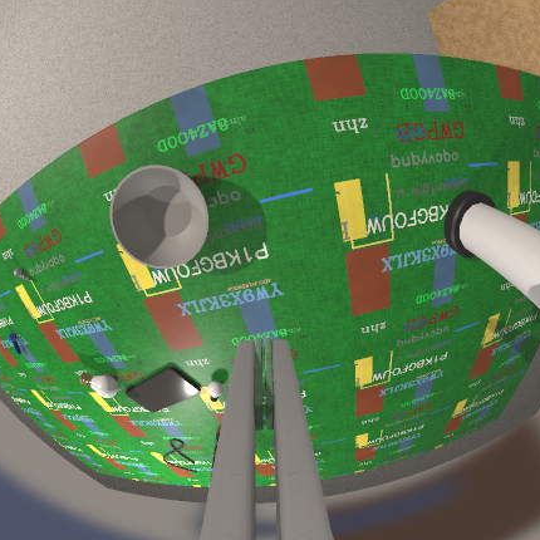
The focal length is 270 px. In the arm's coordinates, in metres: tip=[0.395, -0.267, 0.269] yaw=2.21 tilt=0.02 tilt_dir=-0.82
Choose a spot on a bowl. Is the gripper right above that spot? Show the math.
Bowl: pixel (160, 216)
Spot straight below the gripper: (264, 208)
Gap right in the picture ~ -0.119 m
Gap up in the picture ~ -0.004 m
Picture right, in the arm's axes = (cos(yaw), sin(yaw)) = (cos(2.21), sin(2.21)) = (-0.597, 0.803)
Picture up, in the arm's axes = (-sin(yaw), cos(yaw)) = (-0.803, -0.597)
Move = gap right * picture right + gap up * picture up = -0.119 * (-0.597, 0.803) + (-0.004) * (-0.803, -0.597) = (0.074, -0.093) m
Target = tip + move = (0.395, -0.267) + (0.074, -0.093) = (0.469, -0.360) m
Length of the move = sqrt(0.074**2 + (-0.093)**2) = 0.119 m
Lined up (within 0.02 m)? 0.119 >= 0.02, so no
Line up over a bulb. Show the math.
Bulb: pixel (215, 391)
Spot straight below the gripper: (264, 208)
Gap right in the picture ~ -0.081 m
Gap up in the picture ~ -0.276 m
Picture right, in the arm's axes = (cos(yaw), sin(yaw)) = (cos(2.21), sin(2.21)) = (-0.597, 0.803)
Picture up, in the arm's axes = (-sin(yaw), cos(yaw)) = (-0.803, -0.597)
Move = gap right * picture right + gap up * picture up = -0.081 * (-0.597, 0.803) + (-0.276) * (-0.803, -0.597) = (0.270, 0.100) m
Target = tip + move = (0.395, -0.267) + (0.270, 0.100) = (0.665, -0.167) m
Length of the move = sqrt(0.270**2 + 0.100**2) = 0.288 m
Lined up before the move (within 0.02 m)? 0.288 >= 0.02, so no
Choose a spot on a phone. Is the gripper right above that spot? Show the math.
Phone: pixel (163, 389)
Spot straight below the gripper: (264, 208)
Gap right in the picture ~ -0.180 m
Gap up in the picture ~ -0.304 m
Picture right, in the arm's axes = (cos(yaw), sin(yaw)) = (cos(2.21), sin(2.21)) = (-0.597, 0.803)
Picture up, in the arm's axes = (-sin(yaw), cos(yaw)) = (-0.803, -0.597)
Move = gap right * picture right + gap up * picture up = -0.180 * (-0.597, 0.803) + (-0.304) * (-0.803, -0.597) = (0.352, 0.037) m
Target = tip + move = (0.395, -0.267) + (0.352, 0.037) = (0.747, -0.230) m
Length of the move = sqrt(0.352**2 + 0.037**2) = 0.354 m
Lined up (within 0.02 m)? 0.354 >= 0.02, so no
